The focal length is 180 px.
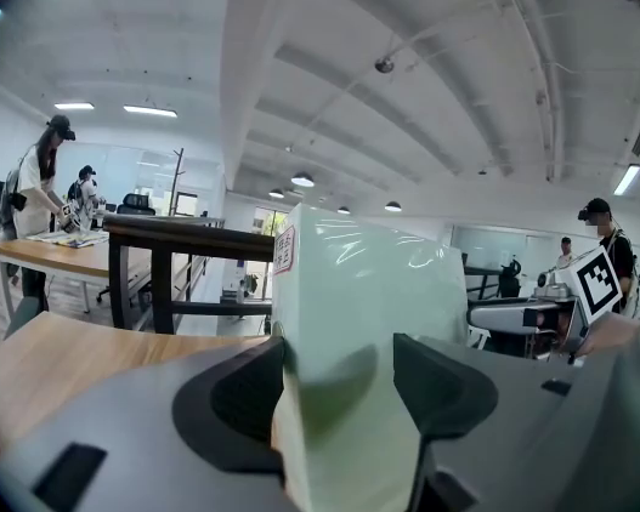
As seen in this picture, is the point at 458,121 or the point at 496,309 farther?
the point at 458,121

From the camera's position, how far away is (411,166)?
5.263 meters

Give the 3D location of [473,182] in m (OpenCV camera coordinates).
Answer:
(4.819, -2.322, 4.470)

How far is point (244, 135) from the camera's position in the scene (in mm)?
4460

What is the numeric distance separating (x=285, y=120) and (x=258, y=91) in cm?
100.4

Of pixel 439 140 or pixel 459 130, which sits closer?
pixel 459 130

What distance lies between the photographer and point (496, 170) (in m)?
3.408

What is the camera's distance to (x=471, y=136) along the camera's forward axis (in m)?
2.823

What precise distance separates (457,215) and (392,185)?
9.347ft

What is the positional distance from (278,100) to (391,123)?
251.4cm

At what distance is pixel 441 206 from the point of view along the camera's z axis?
5.319 metres

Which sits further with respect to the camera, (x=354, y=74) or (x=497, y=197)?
(x=497, y=197)

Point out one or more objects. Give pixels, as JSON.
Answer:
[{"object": "box", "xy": [366, 308]}]

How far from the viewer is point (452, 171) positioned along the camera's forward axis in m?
4.493

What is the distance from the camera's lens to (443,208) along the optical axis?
5251 mm

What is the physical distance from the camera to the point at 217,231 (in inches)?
19.54

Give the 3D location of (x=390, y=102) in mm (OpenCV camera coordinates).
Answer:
(1322, -3034, 2806)

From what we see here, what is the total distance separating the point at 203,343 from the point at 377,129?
4.957 metres
